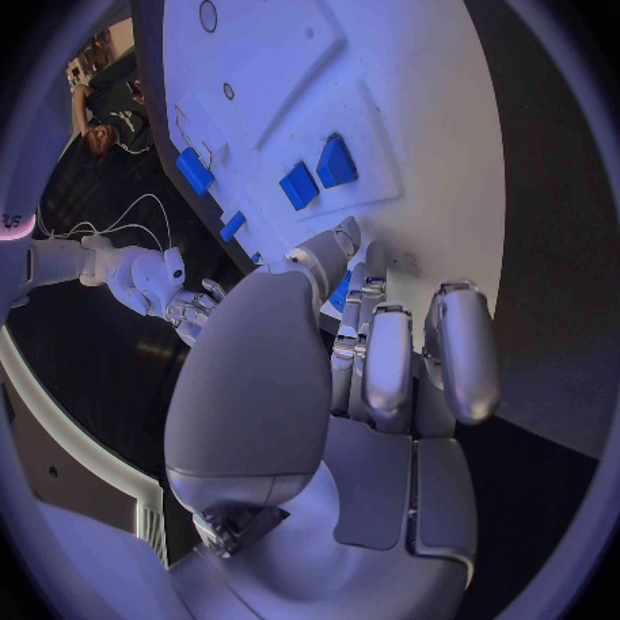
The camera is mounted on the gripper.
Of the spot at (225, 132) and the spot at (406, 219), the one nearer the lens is the spot at (406, 219).
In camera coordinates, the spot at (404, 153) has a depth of 78 millimeters.
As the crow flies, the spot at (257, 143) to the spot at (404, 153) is 123 millimeters.
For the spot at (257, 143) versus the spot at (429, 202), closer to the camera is the spot at (429, 202).
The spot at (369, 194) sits 110 millimeters from the camera.
